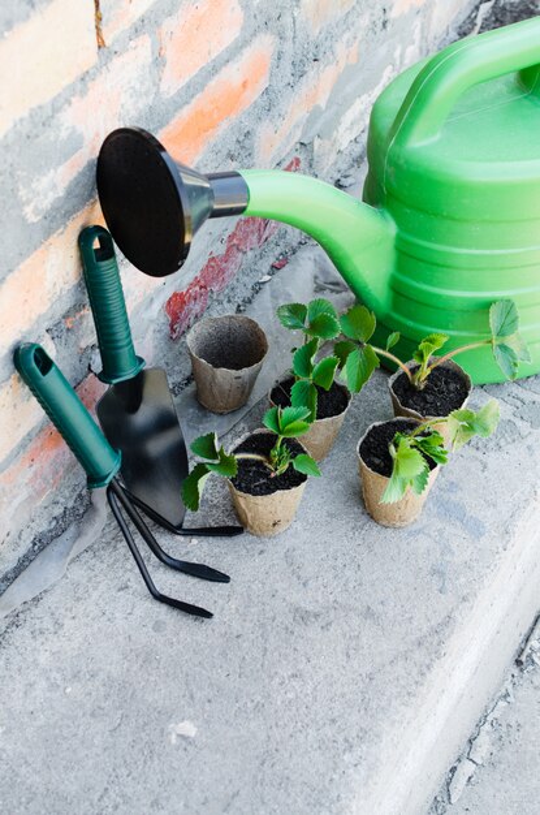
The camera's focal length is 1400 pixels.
1. Looking at this photo, what's the depth of the watering can spout seen at (191, 198), in cm? Format: JSON
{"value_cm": 91.1}
2. What depth does the camera see the biodegradable fiber pot seen at (381, 481) at, in cm? Format: JSON
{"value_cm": 101.9}
3. Q: distance between pixel (208, 662) and the trowel green handle seen at (108, 306), in cm? Format: JSON
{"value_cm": 25.9}
4. Measure how far the biodegradable fiber pot seen at (381, 481) and the plant sprout in pot seen at (426, 369) are from each other. [cm] Format: JSON
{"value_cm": 11.5}
5. Estimate the distance from the camera to the trowel green handle seen at (108, 306). [cm] Format: JSON
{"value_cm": 97.8}
